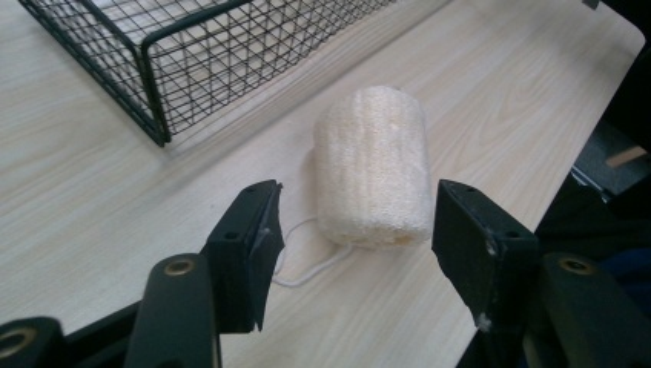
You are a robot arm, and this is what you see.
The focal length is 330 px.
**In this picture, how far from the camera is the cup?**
I'd need a view that shows the cup, and this one doesn't.

**From this vantage point, how far off is point column 254, row 134?**
22.2cm

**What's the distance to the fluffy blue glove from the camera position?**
This image doesn't seem to have a fluffy blue glove in it.

